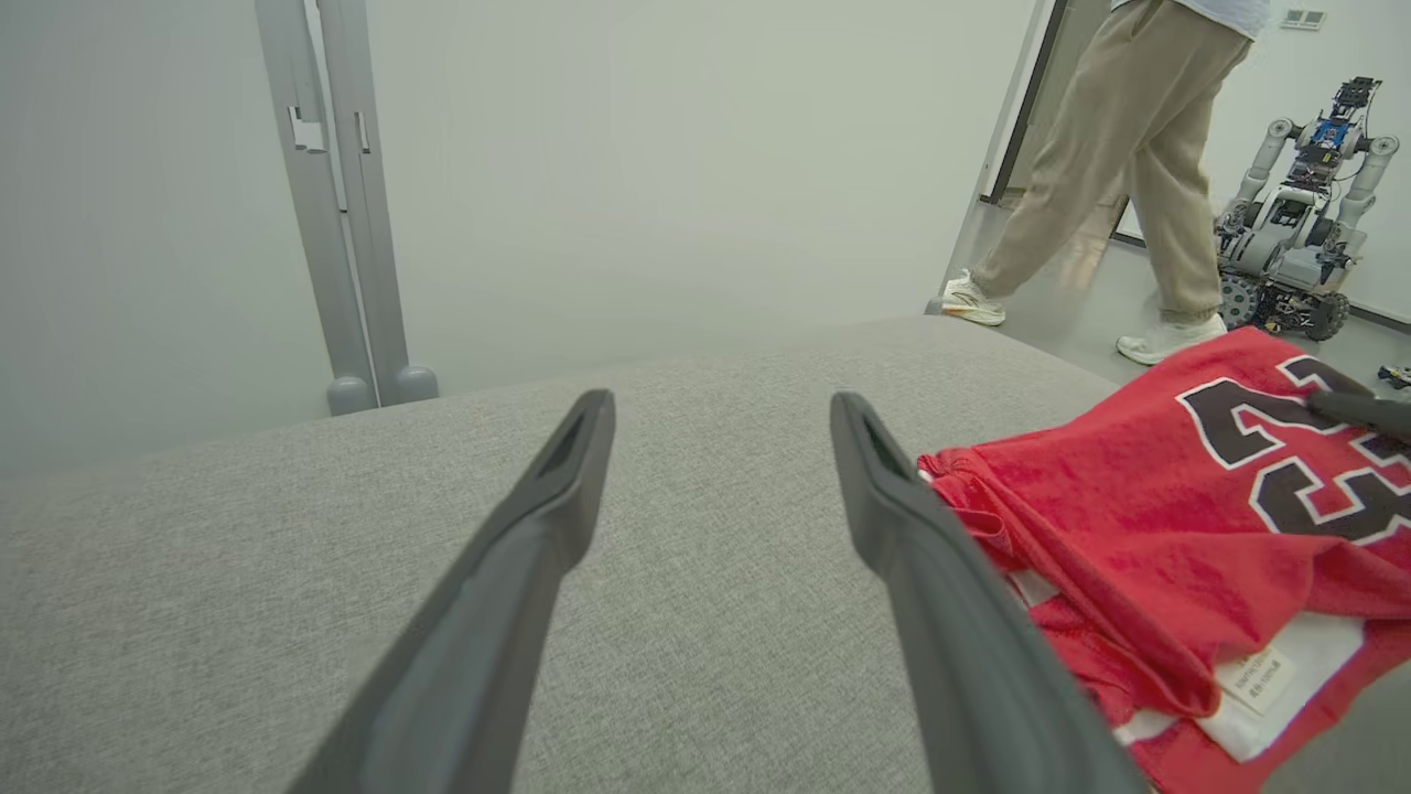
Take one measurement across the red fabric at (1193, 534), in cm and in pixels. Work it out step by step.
Actual size ≈ 13.3 cm
Opposite edges: (1133, 383), (1242, 655)
Size in pixels = √((1242 − 1133)² + (655 − 383)²) = 293 px
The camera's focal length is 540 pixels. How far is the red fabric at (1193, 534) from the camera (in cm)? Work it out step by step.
Distance from the camera = focal length × actual size ÷ size in pixels = 540 × 13.3 ÷ 293 = 24.5 cm
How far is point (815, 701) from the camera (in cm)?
19.2
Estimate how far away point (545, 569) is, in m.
0.072
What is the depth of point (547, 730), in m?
0.171
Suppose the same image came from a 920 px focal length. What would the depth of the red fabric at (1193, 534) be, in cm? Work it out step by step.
Distance from the camera = focal length × actual size ÷ size in pixels = 920 × 13.3 ÷ 293 = 41.8 cm
